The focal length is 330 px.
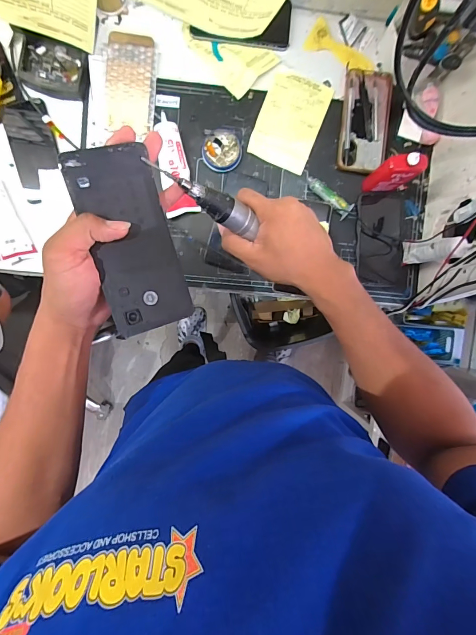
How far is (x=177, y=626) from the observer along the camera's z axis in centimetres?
12.9

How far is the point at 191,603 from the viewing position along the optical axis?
0.136 meters

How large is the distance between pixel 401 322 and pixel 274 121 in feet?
2.374

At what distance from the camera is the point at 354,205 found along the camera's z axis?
55.7 cm

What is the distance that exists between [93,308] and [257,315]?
822 mm

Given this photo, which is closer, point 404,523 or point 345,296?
point 404,523

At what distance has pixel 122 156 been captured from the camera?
11.12 inches

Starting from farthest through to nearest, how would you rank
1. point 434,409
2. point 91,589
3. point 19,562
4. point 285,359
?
point 285,359
point 434,409
point 19,562
point 91,589

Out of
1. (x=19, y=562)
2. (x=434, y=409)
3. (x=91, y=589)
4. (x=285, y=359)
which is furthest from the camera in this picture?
(x=285, y=359)

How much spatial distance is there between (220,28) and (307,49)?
15.96 inches

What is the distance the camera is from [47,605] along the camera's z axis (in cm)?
14.2

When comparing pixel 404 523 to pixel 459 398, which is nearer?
pixel 404 523

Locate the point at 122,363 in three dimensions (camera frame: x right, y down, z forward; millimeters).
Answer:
(-469, 185, 1351)

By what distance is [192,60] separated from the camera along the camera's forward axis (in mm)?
536

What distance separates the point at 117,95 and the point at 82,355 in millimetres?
436

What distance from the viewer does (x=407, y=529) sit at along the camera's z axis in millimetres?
167

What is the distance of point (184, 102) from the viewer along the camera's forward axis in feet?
1.791

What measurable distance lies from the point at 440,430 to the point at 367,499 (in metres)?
0.197

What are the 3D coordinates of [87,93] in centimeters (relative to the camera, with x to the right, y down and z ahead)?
(-24.1, -35.8, 53.1)

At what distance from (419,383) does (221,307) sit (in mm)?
1048

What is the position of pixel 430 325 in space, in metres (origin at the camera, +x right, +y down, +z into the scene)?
(0.604, 0.026, 1.045)

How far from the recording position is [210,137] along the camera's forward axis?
0.541 m

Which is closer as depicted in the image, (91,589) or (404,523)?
(91,589)
